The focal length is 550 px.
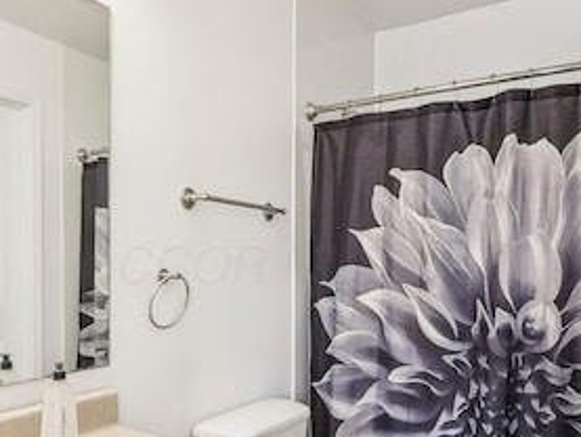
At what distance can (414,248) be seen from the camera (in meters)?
1.88

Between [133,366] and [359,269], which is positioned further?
[359,269]

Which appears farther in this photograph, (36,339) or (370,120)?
(370,120)

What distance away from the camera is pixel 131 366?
4.57ft

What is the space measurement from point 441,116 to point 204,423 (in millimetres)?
1252

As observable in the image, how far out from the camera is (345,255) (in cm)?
202

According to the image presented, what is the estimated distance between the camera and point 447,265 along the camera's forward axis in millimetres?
1811

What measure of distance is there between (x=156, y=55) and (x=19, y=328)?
0.83 m

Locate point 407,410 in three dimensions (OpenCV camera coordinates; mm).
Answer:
(391, 658, 1843)

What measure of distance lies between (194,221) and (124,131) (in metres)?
0.35

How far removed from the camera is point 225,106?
71.3 inches

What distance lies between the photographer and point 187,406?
5.12 ft

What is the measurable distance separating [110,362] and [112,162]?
51 centimetres

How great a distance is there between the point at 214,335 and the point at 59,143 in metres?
0.76

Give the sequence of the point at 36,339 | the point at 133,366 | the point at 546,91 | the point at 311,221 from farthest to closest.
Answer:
the point at 311,221 > the point at 546,91 > the point at 133,366 > the point at 36,339

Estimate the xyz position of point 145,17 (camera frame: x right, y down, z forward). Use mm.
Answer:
(-402, -540, 1520)

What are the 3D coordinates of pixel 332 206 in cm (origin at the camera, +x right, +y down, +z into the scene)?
(15, -3, 207)

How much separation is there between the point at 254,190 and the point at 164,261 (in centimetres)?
53

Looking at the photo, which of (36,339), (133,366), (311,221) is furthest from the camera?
(311,221)

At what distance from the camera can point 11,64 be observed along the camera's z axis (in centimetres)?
118

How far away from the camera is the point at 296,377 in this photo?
2.13m

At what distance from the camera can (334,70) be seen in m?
2.47
